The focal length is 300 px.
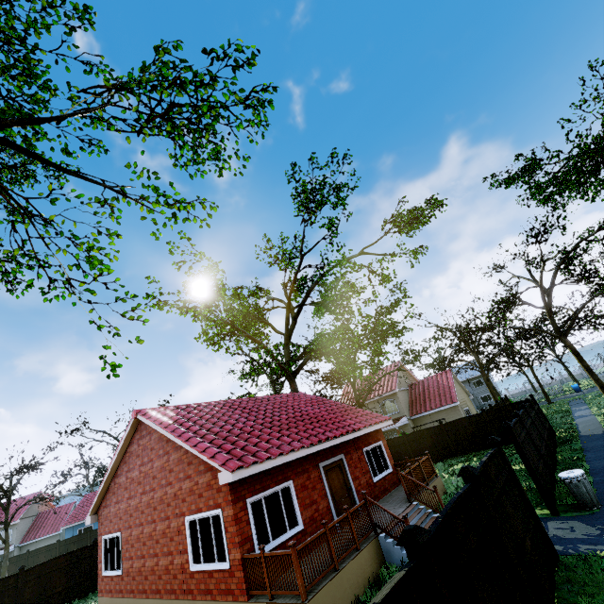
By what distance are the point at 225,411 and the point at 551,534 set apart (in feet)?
37.3

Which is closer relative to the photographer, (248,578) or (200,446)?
(248,578)

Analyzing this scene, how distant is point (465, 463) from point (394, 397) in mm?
15011

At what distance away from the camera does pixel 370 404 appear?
34.7m

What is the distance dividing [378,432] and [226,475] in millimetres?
9904

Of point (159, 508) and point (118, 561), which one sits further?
point (118, 561)

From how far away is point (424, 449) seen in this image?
22469mm

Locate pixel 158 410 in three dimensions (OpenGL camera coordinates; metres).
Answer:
(-6.05, -4.54, -12.69)

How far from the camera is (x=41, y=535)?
4300 centimetres

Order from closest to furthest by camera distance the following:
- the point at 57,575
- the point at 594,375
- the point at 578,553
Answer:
the point at 578,553 → the point at 57,575 → the point at 594,375

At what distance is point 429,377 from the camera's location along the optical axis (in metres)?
34.7

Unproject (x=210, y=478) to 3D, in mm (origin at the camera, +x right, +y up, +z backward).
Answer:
(-2780, -5402, -9219)

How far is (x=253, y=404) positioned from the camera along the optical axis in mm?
15250

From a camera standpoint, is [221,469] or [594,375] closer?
[221,469]

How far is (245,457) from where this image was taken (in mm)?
9078

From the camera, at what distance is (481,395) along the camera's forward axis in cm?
5912

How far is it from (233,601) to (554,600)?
7227 millimetres

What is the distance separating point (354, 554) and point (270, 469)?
3.30m

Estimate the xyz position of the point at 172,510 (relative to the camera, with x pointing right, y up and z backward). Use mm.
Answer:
(-4404, -7063, -10250)

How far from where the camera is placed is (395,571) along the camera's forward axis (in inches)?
330

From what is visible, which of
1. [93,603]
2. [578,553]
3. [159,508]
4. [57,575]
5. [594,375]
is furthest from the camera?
[594,375]

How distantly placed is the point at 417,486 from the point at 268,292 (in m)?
33.0

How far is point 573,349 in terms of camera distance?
20.6m
